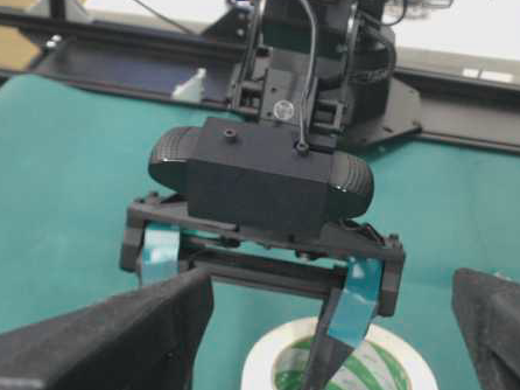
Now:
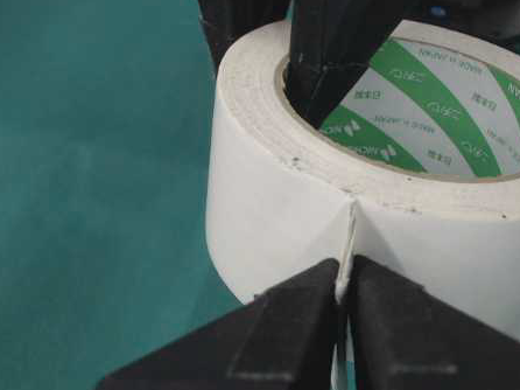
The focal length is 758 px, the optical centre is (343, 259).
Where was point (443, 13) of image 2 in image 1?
[323, 127]
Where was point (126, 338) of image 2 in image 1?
hidden
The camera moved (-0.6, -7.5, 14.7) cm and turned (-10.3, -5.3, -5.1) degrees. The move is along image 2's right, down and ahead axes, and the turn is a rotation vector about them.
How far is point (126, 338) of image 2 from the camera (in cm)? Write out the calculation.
In image 1: hidden, so can't triangulate
Depth by eye ~ 32.6 cm
